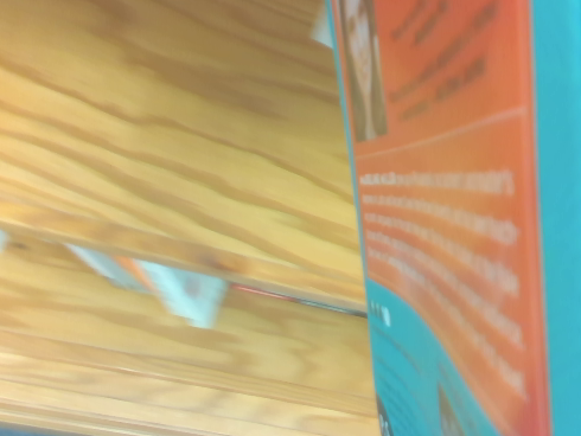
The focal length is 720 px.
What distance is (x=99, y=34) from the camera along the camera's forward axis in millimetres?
543

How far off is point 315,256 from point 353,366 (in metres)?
0.402

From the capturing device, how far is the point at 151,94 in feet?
1.778

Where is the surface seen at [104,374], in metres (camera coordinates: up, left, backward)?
(-0.177, 0.209, -0.814)

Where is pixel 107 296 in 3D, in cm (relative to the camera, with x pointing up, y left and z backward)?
(-9.0, 20.9, -82.5)

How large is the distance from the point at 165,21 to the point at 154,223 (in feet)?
0.544

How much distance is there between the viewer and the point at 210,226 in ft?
1.704

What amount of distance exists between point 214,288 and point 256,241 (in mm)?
321

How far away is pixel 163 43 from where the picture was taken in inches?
21.91

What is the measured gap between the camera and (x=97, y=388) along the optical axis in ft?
2.665

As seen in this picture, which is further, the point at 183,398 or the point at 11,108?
the point at 183,398

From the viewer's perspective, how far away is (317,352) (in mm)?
892

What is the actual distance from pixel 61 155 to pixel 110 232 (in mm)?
65

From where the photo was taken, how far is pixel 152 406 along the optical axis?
0.828m

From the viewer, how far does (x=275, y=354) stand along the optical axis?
0.876m

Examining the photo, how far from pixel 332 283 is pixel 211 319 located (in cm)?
35.8

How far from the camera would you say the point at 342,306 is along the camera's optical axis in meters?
0.547

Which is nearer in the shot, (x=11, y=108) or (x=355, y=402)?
(x=11, y=108)

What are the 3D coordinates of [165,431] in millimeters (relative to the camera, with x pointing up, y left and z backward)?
(-244, 143, -825)

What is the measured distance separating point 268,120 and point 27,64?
17.9cm

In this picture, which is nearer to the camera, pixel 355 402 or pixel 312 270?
pixel 312 270
